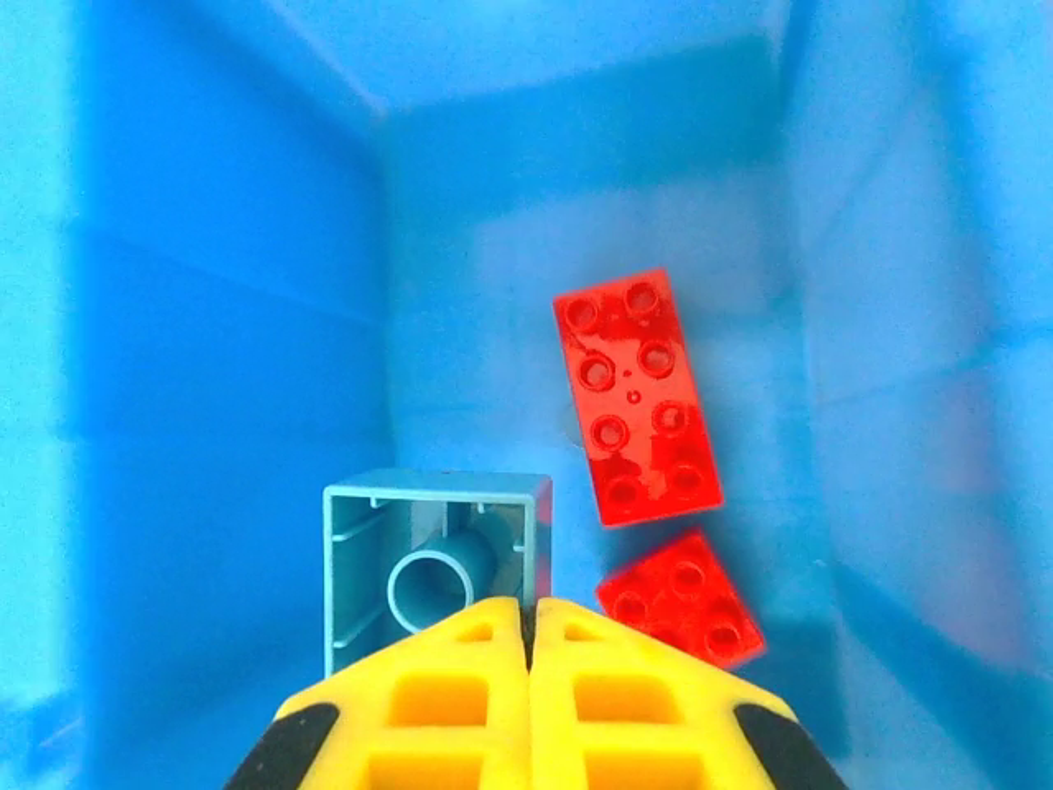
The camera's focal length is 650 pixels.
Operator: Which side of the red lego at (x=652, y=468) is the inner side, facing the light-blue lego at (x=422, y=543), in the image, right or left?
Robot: left
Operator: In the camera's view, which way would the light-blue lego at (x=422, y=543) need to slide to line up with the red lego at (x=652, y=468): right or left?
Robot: right
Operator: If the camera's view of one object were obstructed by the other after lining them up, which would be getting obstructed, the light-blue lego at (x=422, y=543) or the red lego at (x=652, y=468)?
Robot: the red lego
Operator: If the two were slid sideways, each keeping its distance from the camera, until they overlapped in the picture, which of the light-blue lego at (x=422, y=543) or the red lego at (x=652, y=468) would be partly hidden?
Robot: the red lego
